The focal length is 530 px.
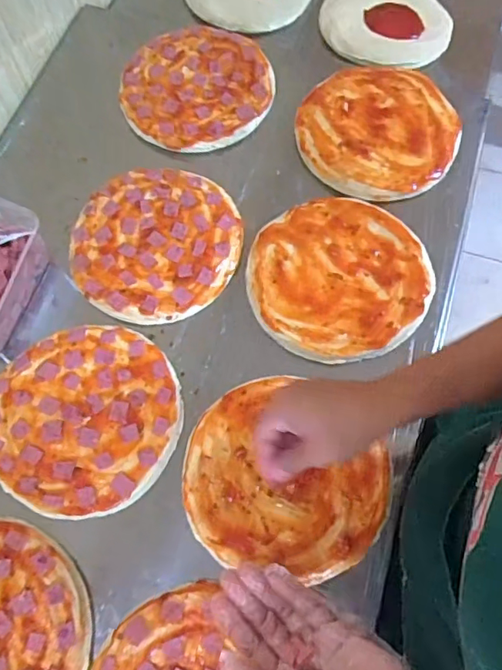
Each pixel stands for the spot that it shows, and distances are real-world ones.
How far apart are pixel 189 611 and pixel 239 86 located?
612 millimetres

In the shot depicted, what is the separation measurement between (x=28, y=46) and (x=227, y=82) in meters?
0.264

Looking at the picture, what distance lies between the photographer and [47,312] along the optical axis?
654 millimetres

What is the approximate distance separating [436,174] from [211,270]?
300mm

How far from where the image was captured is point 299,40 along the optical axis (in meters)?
0.806

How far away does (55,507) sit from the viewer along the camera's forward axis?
1.711 feet

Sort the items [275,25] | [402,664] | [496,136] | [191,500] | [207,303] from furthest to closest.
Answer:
1. [496,136]
2. [275,25]
3. [207,303]
4. [191,500]
5. [402,664]

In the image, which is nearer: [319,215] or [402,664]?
[402,664]

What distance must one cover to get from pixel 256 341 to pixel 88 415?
7.71 inches

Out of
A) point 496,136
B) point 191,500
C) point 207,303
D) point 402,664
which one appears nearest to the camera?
point 402,664

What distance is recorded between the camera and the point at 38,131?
72.6 centimetres

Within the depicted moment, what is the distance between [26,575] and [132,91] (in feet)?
1.908

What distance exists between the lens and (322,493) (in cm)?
51.7

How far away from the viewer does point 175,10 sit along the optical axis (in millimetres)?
983

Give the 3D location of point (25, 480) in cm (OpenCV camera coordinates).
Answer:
(-22.4, 14.4, 53.0)

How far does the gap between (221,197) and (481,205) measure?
1.180m

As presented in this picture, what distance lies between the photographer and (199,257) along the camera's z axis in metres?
0.615

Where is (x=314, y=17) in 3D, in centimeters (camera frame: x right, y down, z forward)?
(10.1, -50.4, 84.9)

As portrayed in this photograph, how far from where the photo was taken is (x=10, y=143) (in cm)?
72.3

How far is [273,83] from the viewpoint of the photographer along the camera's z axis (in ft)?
2.270

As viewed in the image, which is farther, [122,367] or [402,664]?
[122,367]

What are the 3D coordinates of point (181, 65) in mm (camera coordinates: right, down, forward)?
(-93, -359, 712)

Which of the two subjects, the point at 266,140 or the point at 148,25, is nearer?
the point at 266,140
